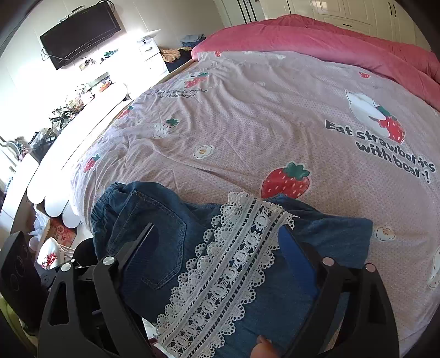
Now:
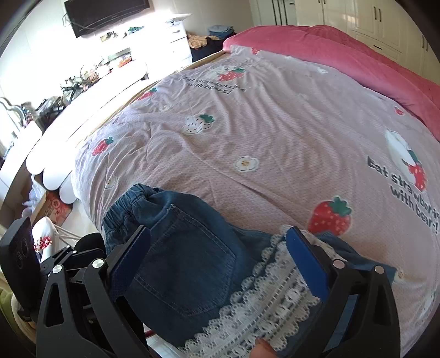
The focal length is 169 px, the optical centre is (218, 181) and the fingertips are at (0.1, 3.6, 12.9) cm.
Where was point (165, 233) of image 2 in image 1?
[131, 214]
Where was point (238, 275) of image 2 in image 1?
[191, 243]
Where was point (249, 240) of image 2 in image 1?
[201, 212]
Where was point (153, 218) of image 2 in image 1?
[123, 203]
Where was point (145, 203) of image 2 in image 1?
[117, 194]
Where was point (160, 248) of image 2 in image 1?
[129, 227]
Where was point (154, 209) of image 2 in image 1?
[124, 197]
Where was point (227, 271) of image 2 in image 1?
[180, 239]
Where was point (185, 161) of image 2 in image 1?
[154, 160]
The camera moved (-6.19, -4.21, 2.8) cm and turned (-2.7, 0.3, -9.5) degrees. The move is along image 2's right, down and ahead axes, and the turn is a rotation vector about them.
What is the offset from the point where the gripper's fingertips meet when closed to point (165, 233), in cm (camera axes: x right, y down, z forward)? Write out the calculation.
Same point in image 1: (131, 214)
Lens distortion: noticeable, but triangulation still works here
Without the rotation = (131, 214) rotated by (2.7, -0.3, 9.5) degrees = (127, 191)
Shift in y = 191 - 233 = -42 px
Pixels from centre = 191 - 181 = 10 px
Depth = (focal length × move down - pixels from centre × move ahead) / shift = (169 × (-4.21) - 10 × 2.8) / (-42) = (-711.49 - 28) / (-42) = -739.49 / (-42) = 17.6 cm
Right of the camera ≈ -6.0 cm
Down from the camera ≈ 5.9 cm
Offset = (right, down, depth) - fingertips = (-6.0, 5.9, 17.6) - (0.1, 3.6, 12.9) = (-6.1, 2.3, 4.7) cm
Between the fingers? no
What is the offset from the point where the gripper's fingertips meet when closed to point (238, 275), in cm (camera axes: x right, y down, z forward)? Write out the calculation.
Same point in image 1: (191, 243)
Lens distortion: too large to triangulate
Depth ≈ 14.8 cm
Right of the camera ≈ 2.0 cm
Down from the camera ≈ 9.3 cm
Offset = (right, down, depth) - fingertips = (2.0, 9.3, 14.8) - (0.1, 3.6, 12.9) = (1.9, 5.7, 1.9) cm
Between the fingers? no
